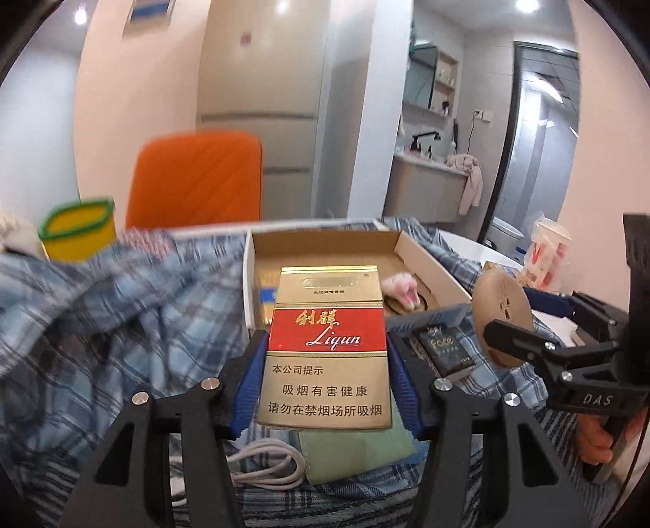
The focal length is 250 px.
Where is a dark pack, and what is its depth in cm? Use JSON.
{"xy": [445, 349], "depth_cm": 21.4}
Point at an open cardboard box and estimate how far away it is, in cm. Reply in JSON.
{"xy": [320, 238], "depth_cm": 36.1}
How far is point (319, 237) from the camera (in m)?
0.361
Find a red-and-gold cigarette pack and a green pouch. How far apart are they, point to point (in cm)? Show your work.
Red-and-gold cigarette pack: pixel (325, 390), depth ≈ 9.4 cm
Green pouch: pixel (358, 451), depth ≈ 12.5 cm
Offset across the image ≈ 6.7 cm
Depth offset = 12.5 - 9.4 = 3.1 cm
Straight-line distance = sqrt(offset across the image^2 + depth offset^2) = sqrt(6.7^2 + 3.1^2) = 7.4 cm
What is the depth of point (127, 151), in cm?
101.1
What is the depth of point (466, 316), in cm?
28.0
